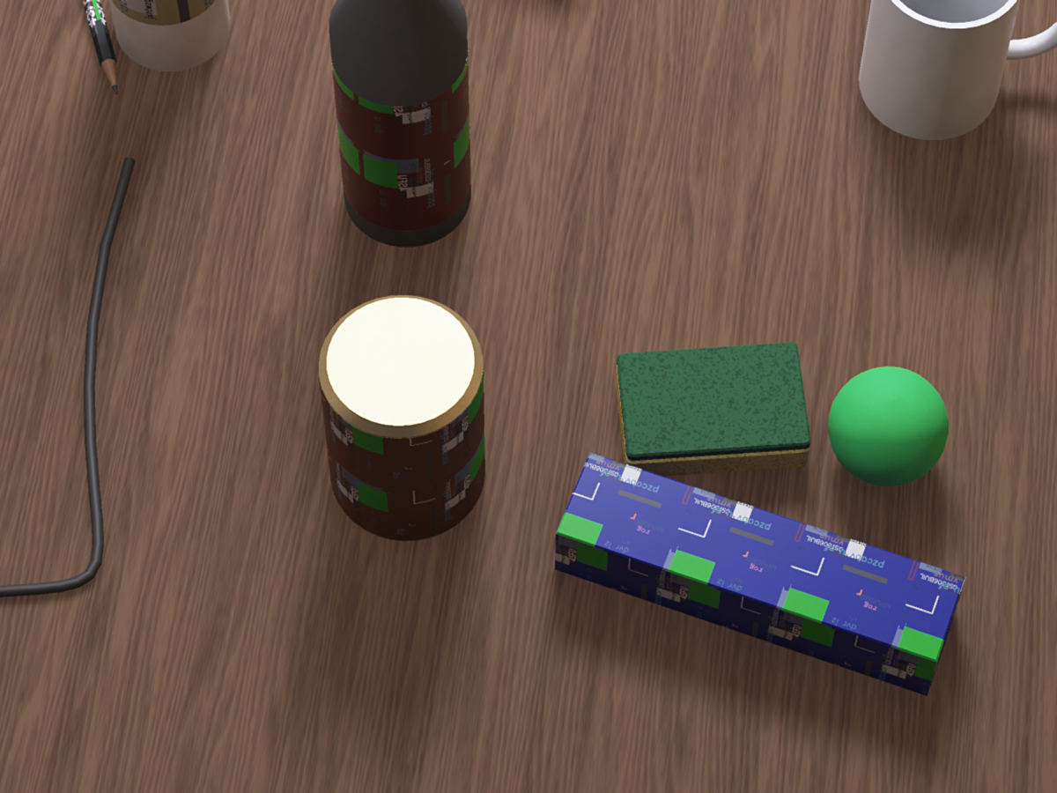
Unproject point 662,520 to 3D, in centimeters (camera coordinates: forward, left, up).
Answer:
(141.6, -6.2, -5.7)

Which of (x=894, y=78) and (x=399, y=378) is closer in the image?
(x=399, y=378)

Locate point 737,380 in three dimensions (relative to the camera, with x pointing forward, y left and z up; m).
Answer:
(1.469, -0.100, 0.008)

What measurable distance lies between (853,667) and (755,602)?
0.196ft

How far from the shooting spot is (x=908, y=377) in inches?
56.63

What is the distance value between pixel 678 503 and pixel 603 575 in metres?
0.050

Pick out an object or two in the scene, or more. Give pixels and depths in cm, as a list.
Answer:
- sponge [713,409]: 146.1 cm
- box [757,573]: 140.3 cm

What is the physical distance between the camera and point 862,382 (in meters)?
1.439

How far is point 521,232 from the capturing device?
1540 mm

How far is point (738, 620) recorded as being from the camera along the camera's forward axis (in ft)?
4.659

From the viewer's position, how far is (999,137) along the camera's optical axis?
156.9 centimetres

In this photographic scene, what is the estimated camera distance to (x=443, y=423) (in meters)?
1.363

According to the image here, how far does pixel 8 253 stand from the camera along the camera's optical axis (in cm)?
153.2

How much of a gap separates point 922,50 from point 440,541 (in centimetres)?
33.8

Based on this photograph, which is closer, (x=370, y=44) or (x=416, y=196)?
(x=370, y=44)

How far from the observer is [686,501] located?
1.421m

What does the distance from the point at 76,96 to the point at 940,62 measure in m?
0.441
